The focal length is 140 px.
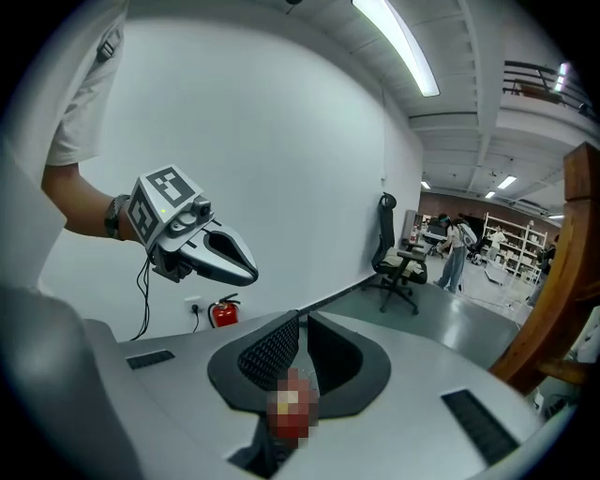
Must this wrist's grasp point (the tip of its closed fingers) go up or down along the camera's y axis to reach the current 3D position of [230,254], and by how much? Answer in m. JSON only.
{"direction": "up", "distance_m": 0.032}

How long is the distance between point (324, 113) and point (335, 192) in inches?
22.43

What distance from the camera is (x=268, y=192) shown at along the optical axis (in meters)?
0.742

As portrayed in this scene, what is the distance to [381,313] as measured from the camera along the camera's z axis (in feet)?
3.958

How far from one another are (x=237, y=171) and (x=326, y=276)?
102.9 cm

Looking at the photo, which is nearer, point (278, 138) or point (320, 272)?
point (278, 138)

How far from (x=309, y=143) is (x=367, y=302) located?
1547 millimetres

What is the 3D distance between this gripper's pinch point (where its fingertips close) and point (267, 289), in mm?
869

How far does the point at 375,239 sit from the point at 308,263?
97.7cm

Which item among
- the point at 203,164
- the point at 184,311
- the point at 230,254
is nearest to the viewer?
the point at 230,254

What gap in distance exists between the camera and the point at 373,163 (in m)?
1.190

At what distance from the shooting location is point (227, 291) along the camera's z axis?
2.450 ft

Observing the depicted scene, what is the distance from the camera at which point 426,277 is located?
1055 millimetres

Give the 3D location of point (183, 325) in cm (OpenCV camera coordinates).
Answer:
(-69.9, 50.4, 62.1)

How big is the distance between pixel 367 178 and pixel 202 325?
1.721m

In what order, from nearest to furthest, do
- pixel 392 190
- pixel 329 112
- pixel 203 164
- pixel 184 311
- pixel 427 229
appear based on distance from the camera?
1. pixel 203 164
2. pixel 184 311
3. pixel 329 112
4. pixel 392 190
5. pixel 427 229

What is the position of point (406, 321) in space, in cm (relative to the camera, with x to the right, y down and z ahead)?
(101.3, 77.6, 107.8)

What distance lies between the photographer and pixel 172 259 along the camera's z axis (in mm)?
148

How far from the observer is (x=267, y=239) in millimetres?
815

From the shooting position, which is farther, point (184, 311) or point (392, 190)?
point (392, 190)

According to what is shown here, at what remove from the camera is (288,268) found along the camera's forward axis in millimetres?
956

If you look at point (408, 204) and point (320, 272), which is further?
point (408, 204)

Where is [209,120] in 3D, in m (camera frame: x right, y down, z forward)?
(-0.425, -0.558, 0.470)

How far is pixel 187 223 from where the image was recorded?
149 mm

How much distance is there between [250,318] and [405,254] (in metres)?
1.321

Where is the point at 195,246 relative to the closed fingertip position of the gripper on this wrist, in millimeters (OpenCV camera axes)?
(-126, -46, 48)

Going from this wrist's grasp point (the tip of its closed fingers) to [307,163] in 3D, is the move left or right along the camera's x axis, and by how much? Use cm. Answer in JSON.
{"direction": "right", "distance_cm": 4.8}
